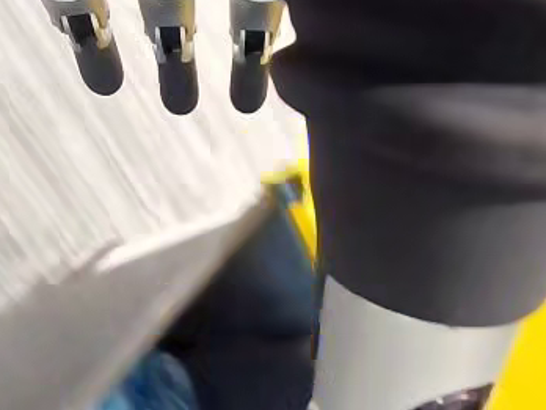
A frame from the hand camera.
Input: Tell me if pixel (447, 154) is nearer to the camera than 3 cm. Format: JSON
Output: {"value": false}
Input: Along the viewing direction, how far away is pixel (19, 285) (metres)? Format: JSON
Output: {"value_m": 0.590}
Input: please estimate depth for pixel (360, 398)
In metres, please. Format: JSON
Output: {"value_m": 0.098}
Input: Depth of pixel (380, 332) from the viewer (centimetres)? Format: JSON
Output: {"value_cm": 8.6}
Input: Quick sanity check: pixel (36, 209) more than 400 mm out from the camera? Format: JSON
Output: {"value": true}
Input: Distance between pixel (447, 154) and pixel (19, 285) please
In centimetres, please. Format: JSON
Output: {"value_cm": 63.7}
